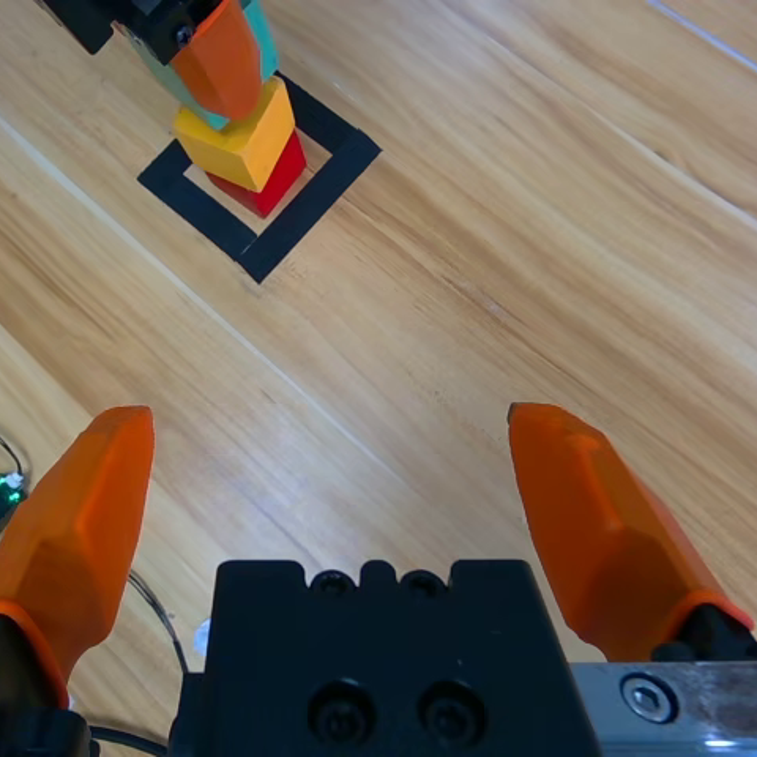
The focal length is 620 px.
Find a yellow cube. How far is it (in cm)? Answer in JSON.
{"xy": [242, 150], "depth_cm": 27.4}
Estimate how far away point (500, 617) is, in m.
0.077
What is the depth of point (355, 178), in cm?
34.5
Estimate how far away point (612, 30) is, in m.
0.334
